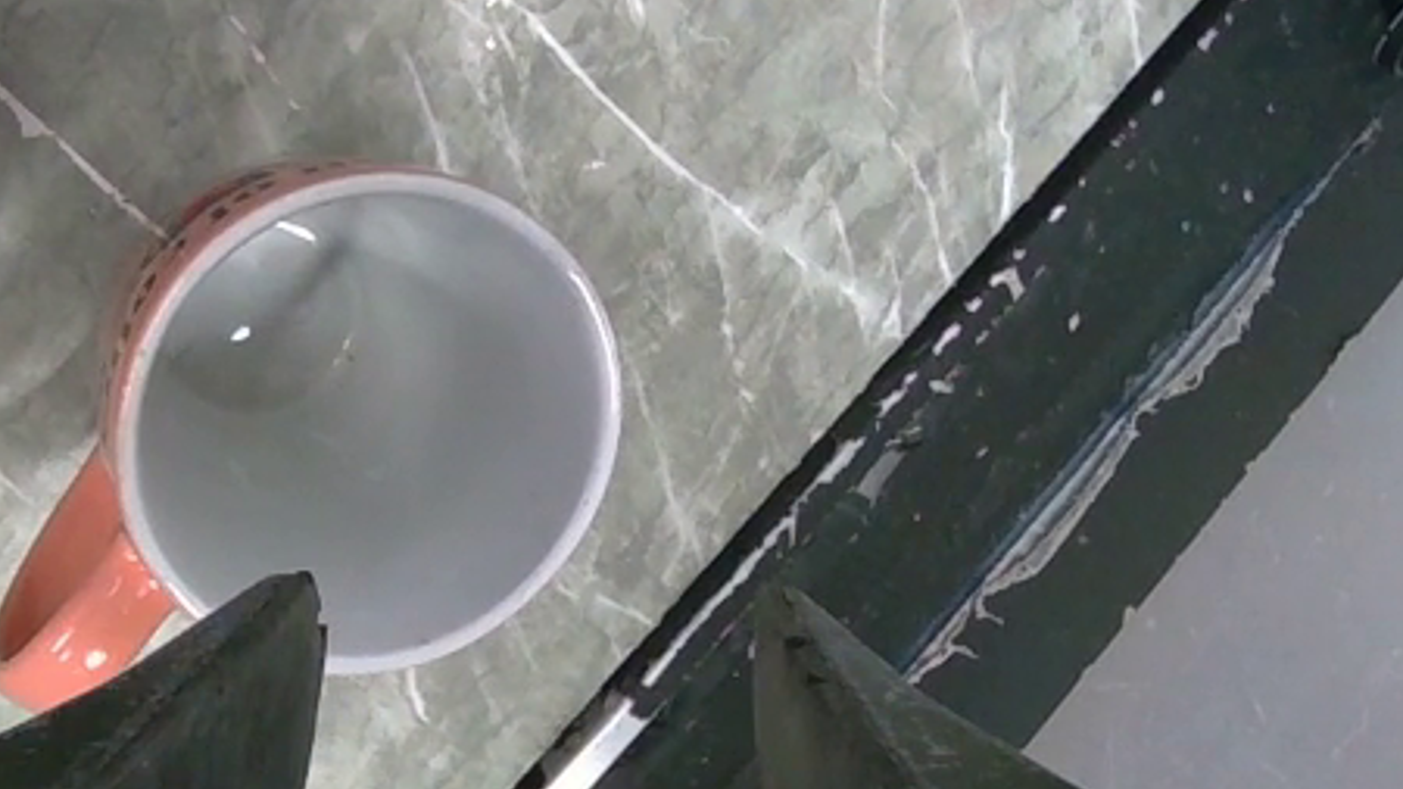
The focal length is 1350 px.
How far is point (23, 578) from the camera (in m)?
0.211
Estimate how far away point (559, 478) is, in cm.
19.9
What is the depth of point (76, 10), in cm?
22.7
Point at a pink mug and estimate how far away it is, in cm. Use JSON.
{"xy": [356, 431], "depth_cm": 25.1}
